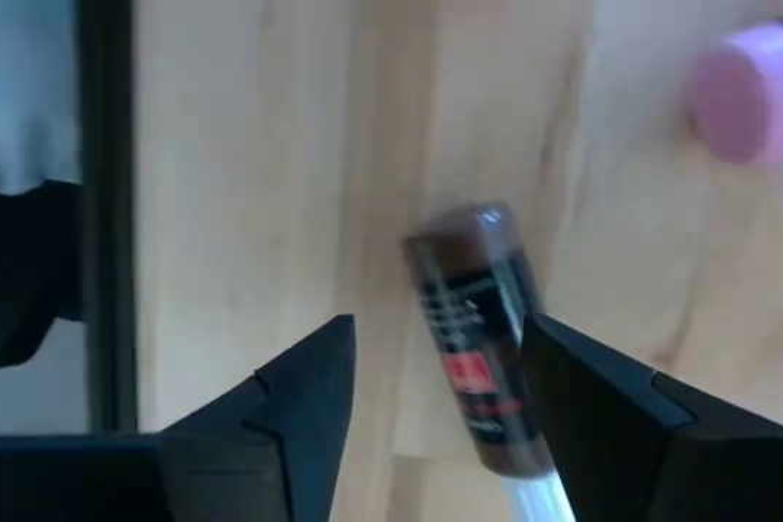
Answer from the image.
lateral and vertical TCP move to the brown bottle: 0.2 inches right; 0.6 inches up.
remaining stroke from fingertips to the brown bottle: 0.7 inches.
